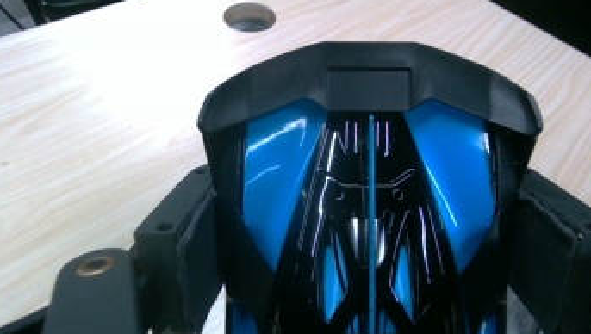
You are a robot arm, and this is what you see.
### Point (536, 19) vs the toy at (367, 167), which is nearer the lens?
the toy at (367, 167)

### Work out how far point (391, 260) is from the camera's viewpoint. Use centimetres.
around 7.3 centimetres

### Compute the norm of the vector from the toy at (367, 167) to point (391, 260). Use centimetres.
around 1.9 centimetres

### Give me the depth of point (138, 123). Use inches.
around 10.8 inches

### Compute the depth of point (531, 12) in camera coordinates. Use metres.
around 0.457 metres

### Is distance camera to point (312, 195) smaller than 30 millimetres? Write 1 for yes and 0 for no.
0

